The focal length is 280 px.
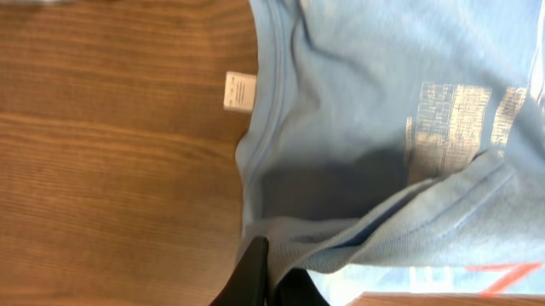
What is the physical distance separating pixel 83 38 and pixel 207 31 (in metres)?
0.098

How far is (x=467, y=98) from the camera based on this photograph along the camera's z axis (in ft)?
0.667

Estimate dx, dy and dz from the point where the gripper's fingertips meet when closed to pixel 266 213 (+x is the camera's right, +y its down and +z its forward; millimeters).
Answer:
(-4, 15, 129)

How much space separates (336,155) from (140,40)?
0.174m

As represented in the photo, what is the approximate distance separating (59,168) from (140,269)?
0.111 meters

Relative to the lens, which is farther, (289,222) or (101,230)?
(101,230)

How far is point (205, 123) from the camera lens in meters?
0.219

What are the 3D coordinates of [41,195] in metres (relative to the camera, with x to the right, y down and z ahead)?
(-0.201, 0.037, 0.238)

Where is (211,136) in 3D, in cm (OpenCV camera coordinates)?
(-4.9, -1.4, 22.1)

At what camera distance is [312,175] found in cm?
21.8

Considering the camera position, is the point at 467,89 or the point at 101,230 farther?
the point at 101,230

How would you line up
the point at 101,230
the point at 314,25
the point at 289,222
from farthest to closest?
the point at 101,230 → the point at 289,222 → the point at 314,25

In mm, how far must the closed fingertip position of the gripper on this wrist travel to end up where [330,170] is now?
131

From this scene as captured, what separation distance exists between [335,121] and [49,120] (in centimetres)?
23.1

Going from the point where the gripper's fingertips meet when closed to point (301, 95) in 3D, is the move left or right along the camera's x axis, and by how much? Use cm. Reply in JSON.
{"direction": "right", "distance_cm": 2.2}

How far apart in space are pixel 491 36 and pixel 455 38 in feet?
0.082

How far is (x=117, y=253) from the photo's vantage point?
0.244m

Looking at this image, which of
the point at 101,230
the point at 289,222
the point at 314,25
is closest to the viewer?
the point at 314,25

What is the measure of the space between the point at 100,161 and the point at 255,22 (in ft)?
0.553

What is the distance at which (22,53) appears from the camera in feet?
0.709

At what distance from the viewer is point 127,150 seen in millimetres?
226

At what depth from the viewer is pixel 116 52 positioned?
0.697ft

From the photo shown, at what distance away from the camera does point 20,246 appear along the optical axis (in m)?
0.248

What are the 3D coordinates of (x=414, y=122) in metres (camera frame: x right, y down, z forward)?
(0.106, -0.023, 0.207)

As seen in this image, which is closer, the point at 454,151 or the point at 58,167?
the point at 454,151

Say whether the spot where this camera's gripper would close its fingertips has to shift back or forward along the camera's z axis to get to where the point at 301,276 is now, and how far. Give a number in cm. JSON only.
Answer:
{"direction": "back", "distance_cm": 2.9}

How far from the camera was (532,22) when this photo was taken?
19.2cm
